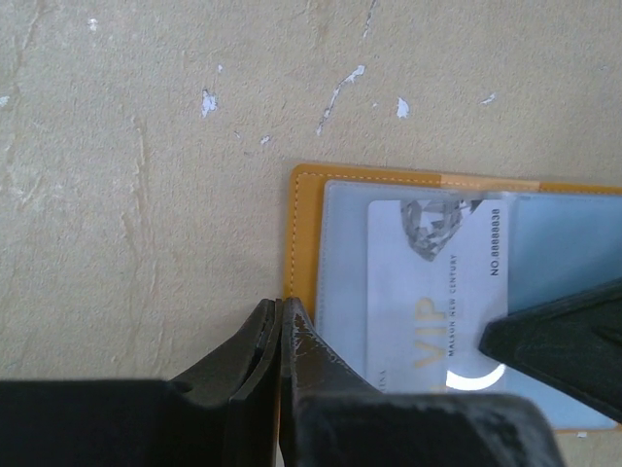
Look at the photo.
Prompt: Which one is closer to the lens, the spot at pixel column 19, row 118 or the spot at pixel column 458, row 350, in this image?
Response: The spot at pixel column 19, row 118

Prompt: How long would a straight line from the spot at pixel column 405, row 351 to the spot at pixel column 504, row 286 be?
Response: 4.7 cm

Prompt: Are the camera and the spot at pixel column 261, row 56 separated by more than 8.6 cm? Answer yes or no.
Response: Yes

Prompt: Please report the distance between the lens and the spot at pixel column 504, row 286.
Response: 16.3 cm

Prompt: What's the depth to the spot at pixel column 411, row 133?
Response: 15.9 cm

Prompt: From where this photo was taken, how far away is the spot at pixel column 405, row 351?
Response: 15.7 cm

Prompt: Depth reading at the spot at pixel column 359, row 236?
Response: 15.4 cm

